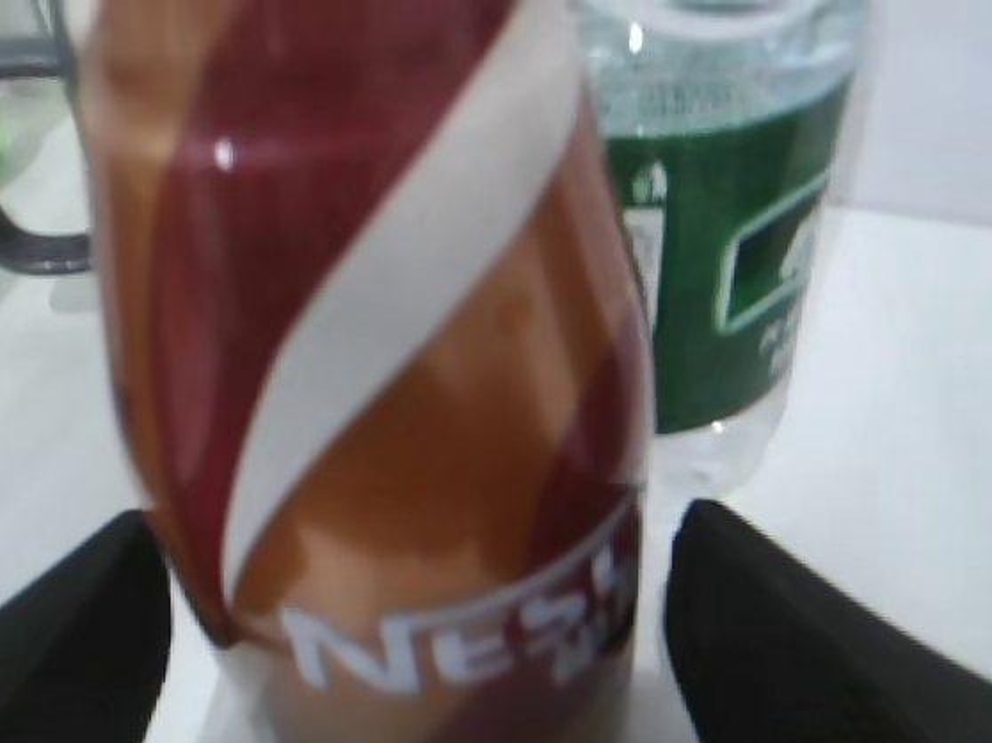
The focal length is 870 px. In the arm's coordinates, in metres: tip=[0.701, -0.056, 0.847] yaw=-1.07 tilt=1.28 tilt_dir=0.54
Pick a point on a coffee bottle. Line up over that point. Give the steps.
Coffee bottle: at (390, 409)
Going straight down, the gripper lands at: (446, 706)
Gap right in the image ~ 0.004 m
Gap up in the image ~ -0.020 m (measured parallel to the ground, though from here the point appears above the landing spot)
Image right, in the arm's axes = (cos(yaw), sin(yaw)) = (cos(-1.07), sin(-1.07)) = (0.480, -0.877)
Image up, in the arm's axes = (-sin(yaw), cos(yaw)) = (0.877, 0.480)
Move = gap right * image right + gap up * image up = 0.004 * (0.480, -0.877) + (-0.020) * (0.877, 0.480) = (-0.016, -0.013) m
Goal = tip + move = (0.701, -0.056) + (-0.016, -0.013) = (0.685, -0.069) m
Length of the move = sqrt((-0.016)**2 + (-0.013)**2) = 0.021 m
Lined up before the move (within 0.02 m)? 0.021 >= 0.02, so no
